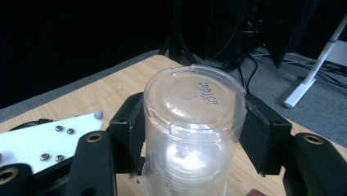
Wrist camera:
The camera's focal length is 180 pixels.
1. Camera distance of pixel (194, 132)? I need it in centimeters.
around 7.3 cm
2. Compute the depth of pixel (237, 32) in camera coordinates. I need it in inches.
around 54.6 in
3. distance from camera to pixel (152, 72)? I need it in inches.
around 20.3 in
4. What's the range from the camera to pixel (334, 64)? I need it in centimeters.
around 160.2 cm
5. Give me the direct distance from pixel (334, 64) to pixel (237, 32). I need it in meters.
around 1.000 m
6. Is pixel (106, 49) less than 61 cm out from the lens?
no
